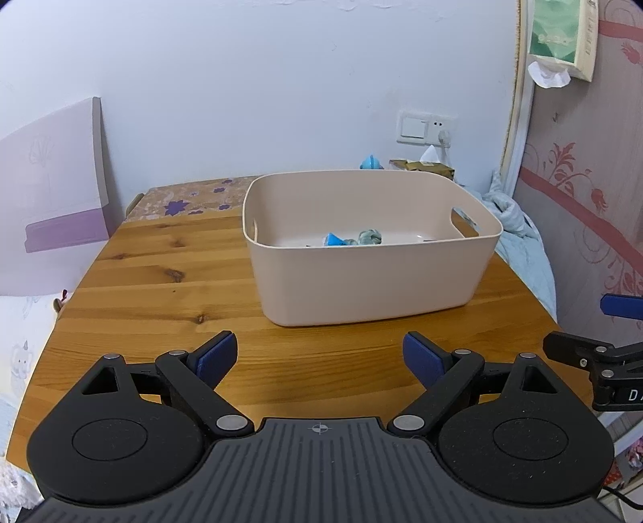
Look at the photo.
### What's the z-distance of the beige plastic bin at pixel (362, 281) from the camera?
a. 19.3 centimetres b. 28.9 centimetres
b.

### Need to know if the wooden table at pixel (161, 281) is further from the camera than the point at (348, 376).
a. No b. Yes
b.

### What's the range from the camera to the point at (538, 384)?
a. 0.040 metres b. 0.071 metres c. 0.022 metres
b.

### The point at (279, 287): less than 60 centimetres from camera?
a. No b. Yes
b.

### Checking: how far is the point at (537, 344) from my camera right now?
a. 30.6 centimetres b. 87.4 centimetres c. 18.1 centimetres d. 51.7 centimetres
a.

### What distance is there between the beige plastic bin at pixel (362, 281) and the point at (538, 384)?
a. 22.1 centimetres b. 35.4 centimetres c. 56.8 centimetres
a.

